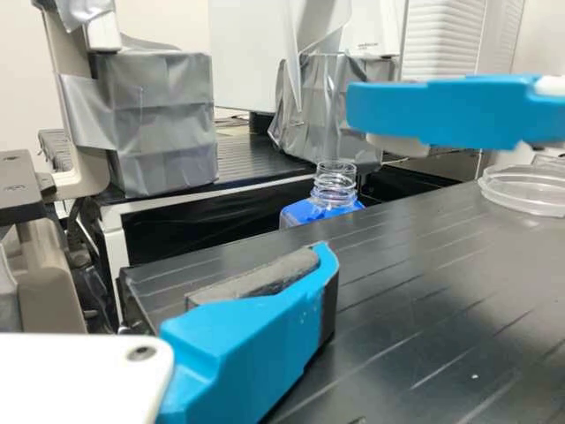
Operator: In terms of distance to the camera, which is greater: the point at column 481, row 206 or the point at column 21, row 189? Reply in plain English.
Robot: The point at column 481, row 206 is deeper.
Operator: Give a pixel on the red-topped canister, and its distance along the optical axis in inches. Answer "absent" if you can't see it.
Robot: absent
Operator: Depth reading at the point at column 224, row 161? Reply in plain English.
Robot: Approximately 18.1 inches.
